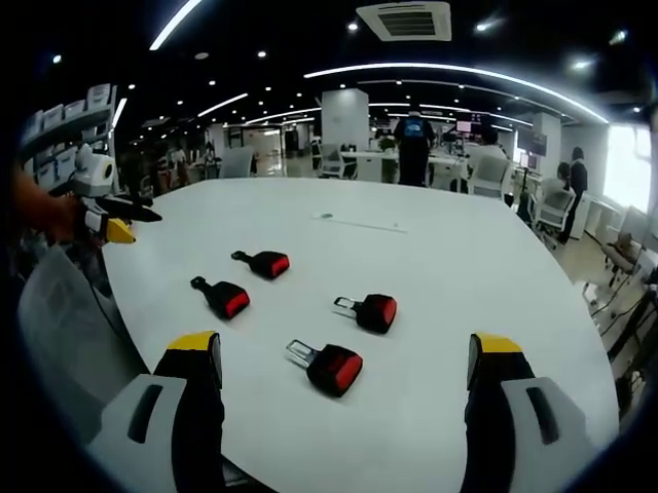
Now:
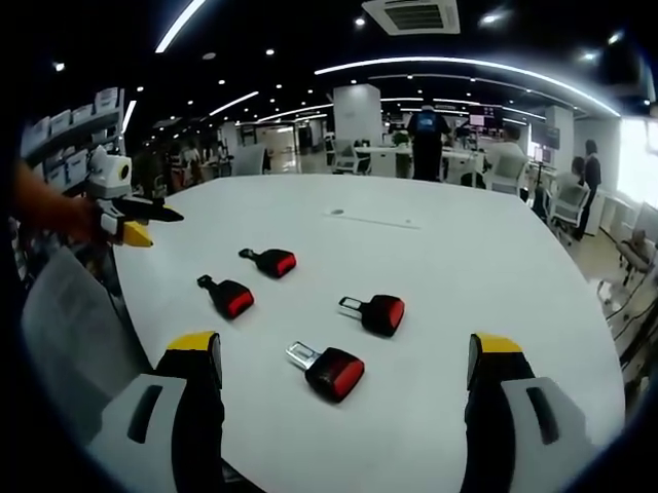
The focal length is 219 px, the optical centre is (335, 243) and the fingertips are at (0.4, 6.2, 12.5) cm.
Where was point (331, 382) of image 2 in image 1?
[332, 378]
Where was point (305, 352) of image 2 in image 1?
[304, 350]
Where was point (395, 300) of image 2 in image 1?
[388, 299]
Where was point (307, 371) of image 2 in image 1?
[308, 368]
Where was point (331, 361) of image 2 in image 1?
[331, 357]
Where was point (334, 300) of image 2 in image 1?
[329, 300]
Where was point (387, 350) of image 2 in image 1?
[383, 347]
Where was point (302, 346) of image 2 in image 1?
[301, 344]
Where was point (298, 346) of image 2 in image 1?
[297, 344]
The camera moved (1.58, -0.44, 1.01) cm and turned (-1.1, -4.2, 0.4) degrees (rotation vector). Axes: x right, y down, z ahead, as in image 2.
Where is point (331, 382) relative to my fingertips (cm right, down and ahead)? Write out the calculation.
Match in image 1: (332, 378)
Lens distortion: large, but it has little effect on this depth
Without the rotation = (332, 378) rotated by (1.1, 4.2, -0.4) degrees = (349, 372)
Parallax in x = 349 - 331 = 18 px
Pixels from centre = 349 - 335 = 14 px
Depth = (focal length · move right - pixels from centre · move ahead) / parallax = (219 · 1.58 - 14 · 1.01) / 18 = (346.02 - 14.14) / 18 = 331.88 / 18 = 18.4 cm
Right of the camera ≈ -0.4 cm
Down from the camera ≈ 13.9 cm
From the fingertips = (right, down, depth) - fingertips = (-0.4, 13.9, 18.4) - (0.4, 6.2, 12.5) = (-0.8, 7.7, 5.9) cm
Would the fingertips close on that exact spot? no
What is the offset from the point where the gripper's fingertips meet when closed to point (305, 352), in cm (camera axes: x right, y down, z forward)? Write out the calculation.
Match in image 1: (304, 350)
Lens distortion: small
Without the rotation = (304, 350) rotated by (1.1, 4.2, -0.4) degrees = (321, 344)
Parallax in x = 321 - 305 = 16 px
Pixels from centre = 321 - 335 = -14 px
Depth = (focal length · move right - pixels from centre · move ahead) / parallax = (219 · 1.58 - (-14) · 1.01) / 16 = (346.02 - (-14.14)) / 16 = 360.16 / 16 = 22.5 cm
Right of the camera ≈ -3.4 cm
Down from the camera ≈ 12.5 cm
From the fingertips = (right, down, depth) - fingertips = (-3.4, 12.5, 22.5) - (0.4, 6.2, 12.5) = (-3.8, 6.3, 10.0) cm
Would the fingertips close on that exact spot? no
